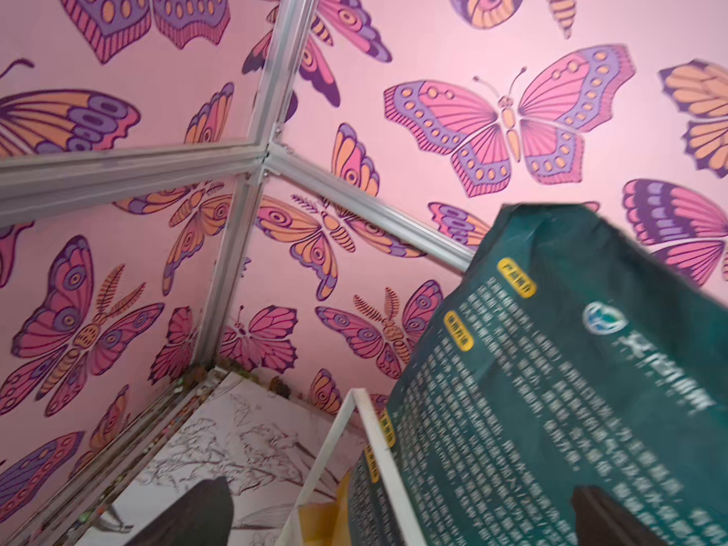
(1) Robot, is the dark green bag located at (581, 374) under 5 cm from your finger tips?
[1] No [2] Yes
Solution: 1
